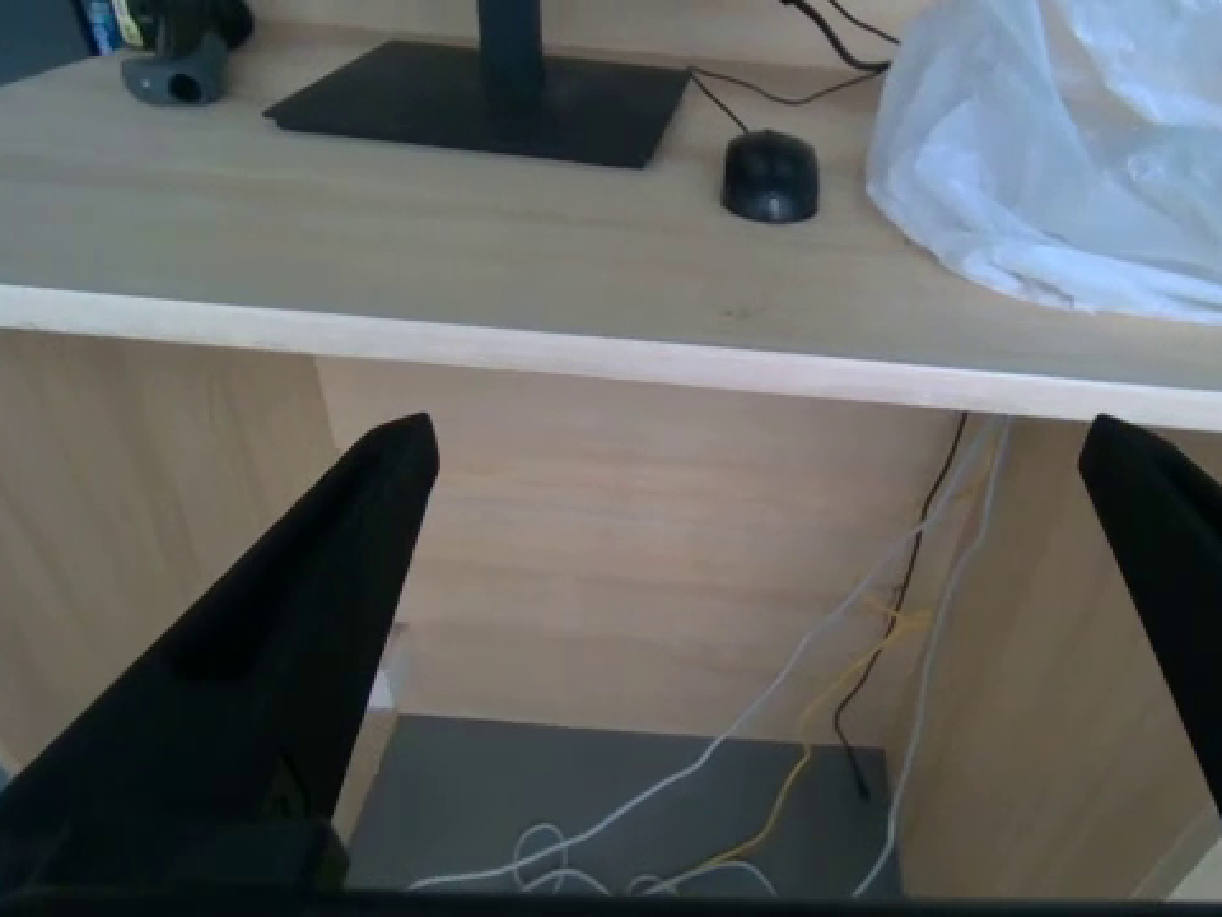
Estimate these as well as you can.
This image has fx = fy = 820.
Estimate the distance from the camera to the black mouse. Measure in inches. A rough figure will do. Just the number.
16
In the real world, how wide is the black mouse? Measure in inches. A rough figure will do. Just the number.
2
